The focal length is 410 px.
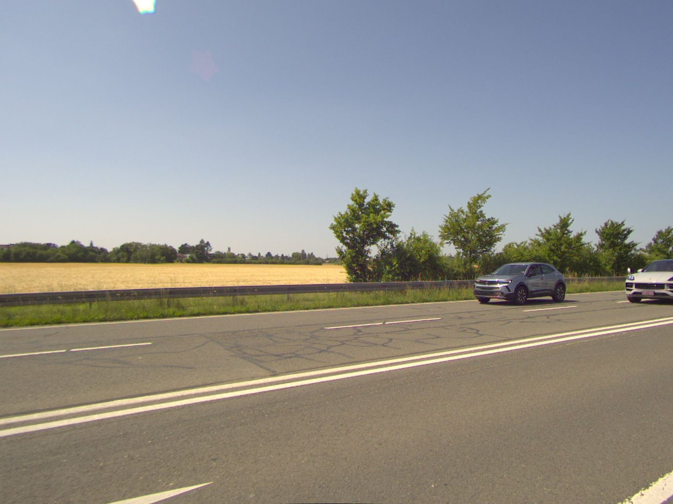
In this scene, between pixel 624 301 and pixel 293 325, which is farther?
pixel 624 301

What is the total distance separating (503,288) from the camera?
1573 cm

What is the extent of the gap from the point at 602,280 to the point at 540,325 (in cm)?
2049

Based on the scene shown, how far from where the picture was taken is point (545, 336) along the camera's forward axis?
7.52 meters

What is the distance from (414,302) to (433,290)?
113 inches

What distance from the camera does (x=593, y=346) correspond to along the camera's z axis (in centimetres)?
682

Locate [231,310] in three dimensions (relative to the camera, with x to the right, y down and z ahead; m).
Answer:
(-3.12, 1.69, 12.35)

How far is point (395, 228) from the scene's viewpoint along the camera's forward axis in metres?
22.8

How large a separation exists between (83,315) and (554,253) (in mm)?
32424

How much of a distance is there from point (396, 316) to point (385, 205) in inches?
492

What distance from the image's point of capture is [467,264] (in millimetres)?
27235

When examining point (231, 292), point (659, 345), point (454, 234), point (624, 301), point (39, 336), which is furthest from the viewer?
point (454, 234)

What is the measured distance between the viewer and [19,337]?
7783 mm

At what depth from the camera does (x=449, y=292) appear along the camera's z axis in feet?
58.2

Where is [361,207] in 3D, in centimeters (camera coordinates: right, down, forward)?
(144, -241, 2335)

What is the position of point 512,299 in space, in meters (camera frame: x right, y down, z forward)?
(6.73, 1.74, 15.86)

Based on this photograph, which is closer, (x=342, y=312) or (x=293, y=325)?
(x=293, y=325)

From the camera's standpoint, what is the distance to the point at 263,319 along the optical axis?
33.1ft

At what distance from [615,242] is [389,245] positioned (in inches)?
1071

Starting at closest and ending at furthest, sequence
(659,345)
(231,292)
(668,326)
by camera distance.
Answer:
(659,345), (668,326), (231,292)

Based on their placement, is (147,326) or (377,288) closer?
(147,326)

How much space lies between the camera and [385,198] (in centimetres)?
2265

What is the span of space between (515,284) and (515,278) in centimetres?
33
